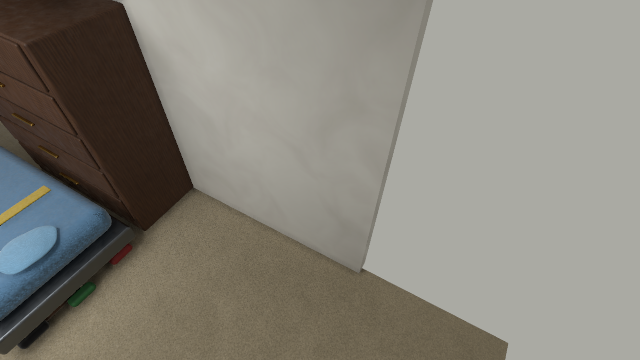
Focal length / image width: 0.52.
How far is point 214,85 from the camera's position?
192.8 centimetres

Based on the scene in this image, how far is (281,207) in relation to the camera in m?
2.462

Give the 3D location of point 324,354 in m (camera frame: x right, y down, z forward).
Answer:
(0.028, 1.097, 2.154)

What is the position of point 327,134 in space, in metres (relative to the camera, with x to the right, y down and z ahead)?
(0.038, -0.230, 1.728)

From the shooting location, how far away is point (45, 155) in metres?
2.633

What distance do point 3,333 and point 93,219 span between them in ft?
2.472

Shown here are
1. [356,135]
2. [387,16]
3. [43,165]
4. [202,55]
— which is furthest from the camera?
[43,165]

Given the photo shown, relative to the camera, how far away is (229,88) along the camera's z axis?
1.879 m

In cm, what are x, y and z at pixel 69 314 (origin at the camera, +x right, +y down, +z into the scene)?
(-166.3, 89.3, 227.3)

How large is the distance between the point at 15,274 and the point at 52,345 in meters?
0.526

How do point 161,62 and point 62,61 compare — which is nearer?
point 62,61

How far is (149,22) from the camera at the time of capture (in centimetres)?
185.3

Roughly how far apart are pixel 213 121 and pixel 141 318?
1.388m

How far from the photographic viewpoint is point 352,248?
233.8 centimetres

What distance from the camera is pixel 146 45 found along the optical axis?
2003 millimetres

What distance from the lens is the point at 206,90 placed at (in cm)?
199.6

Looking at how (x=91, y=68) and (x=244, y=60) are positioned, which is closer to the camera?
(x=244, y=60)

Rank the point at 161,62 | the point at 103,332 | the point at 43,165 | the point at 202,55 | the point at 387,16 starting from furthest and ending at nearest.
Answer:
1. the point at 43,165
2. the point at 103,332
3. the point at 161,62
4. the point at 202,55
5. the point at 387,16

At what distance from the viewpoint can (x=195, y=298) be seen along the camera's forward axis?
2368 millimetres

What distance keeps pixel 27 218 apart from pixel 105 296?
2.320 feet

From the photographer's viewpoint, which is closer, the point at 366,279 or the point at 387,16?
the point at 387,16

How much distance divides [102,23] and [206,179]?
1297 mm

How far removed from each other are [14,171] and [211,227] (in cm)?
143.9
